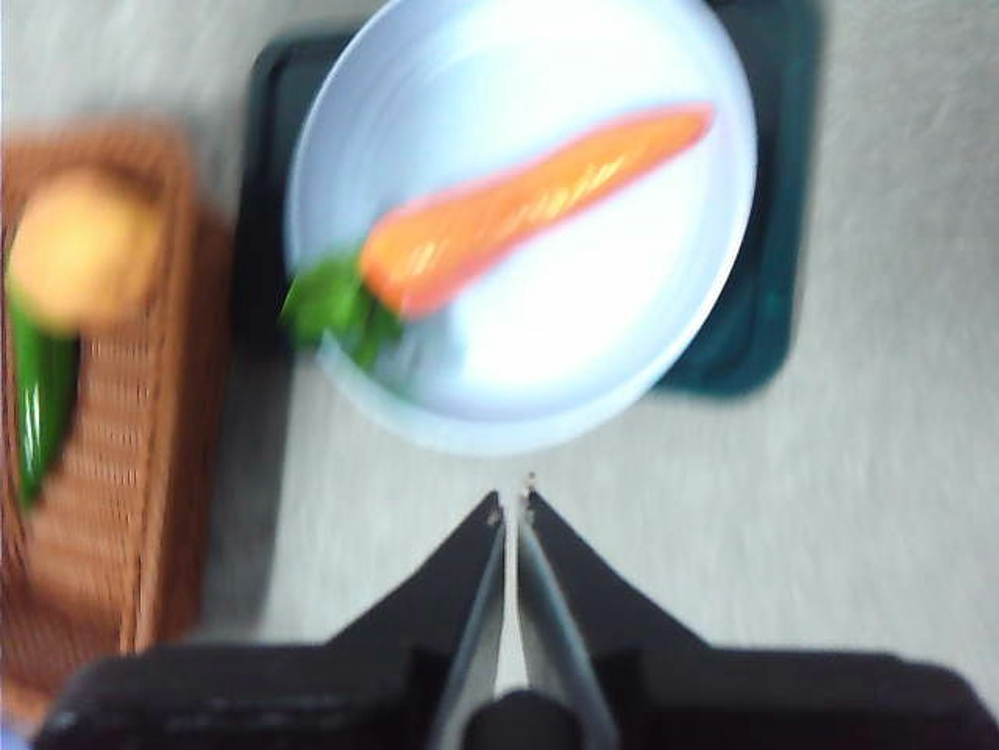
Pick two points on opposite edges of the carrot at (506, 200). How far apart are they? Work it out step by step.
True span ≈ 12.2 cm
Endpoints: (370, 289), (642, 112)
Span in pixels = sqrt((642 - 370)^2 + (289 - 112)^2) = 325 px
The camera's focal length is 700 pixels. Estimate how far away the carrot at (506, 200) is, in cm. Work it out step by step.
Distance from the camera = focal length * true span / span in pixels = 700 * 12.2 / 325 = 26.3 cm
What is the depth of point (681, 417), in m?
0.273
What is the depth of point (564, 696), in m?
0.086
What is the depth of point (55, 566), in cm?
38.2
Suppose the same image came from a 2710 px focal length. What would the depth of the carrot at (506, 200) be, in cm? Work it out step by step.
Distance from the camera = focal length * true span / span in pixels = 2710 * 12.2 / 325 = 101.7 cm
